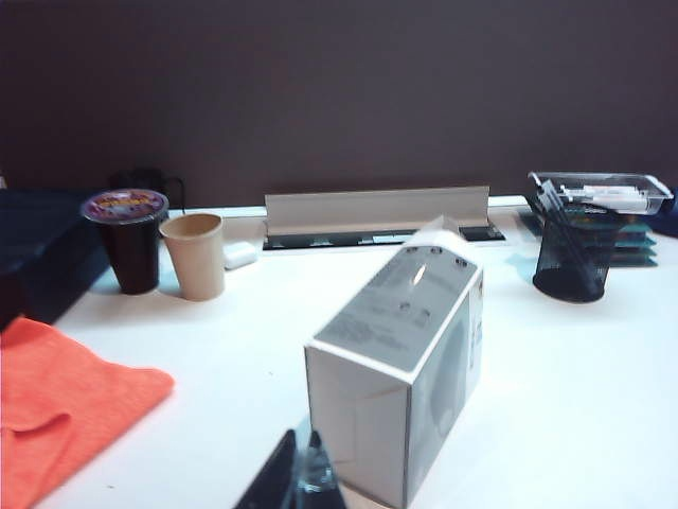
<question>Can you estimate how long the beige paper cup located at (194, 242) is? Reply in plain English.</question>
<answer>Lengthwise, the beige paper cup located at (194, 242) comes in at around 107 mm.</answer>
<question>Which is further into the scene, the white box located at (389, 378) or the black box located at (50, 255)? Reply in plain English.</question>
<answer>Checking the white box located at (389, 378) against the black box located at (50, 255), the farther from the camera turns out to be the black box.</answer>
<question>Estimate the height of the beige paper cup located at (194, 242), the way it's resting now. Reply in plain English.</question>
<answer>The beige paper cup located at (194, 242) rises 92 mm from the table.</answer>
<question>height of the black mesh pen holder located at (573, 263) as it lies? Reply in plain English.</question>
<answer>As it sits, the black mesh pen holder located at (573, 263) is 91 mm tall.</answer>
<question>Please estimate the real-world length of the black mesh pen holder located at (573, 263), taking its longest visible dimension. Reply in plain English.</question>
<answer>Along its longest axis, the black mesh pen holder located at (573, 263) measures 122 mm.</answer>
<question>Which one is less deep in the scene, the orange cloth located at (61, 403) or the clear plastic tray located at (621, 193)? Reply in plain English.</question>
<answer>Out of the orange cloth located at (61, 403) and the clear plastic tray located at (621, 193), closest to the camera is the orange cloth.</answer>
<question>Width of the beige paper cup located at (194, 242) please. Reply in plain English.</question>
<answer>The physical width of the beige paper cup located at (194, 242) comes out to 57 mm.</answer>
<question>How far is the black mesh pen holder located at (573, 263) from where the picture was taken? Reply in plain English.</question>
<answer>From the viewpoint of this photo, the black mesh pen holder located at (573, 263) is 573 mm away.</answer>
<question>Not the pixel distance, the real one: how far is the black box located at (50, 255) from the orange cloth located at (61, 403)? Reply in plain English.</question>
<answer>The orange cloth located at (61, 403) lies at a distance from the black box located at (50, 255) of about 197 mm.</answer>
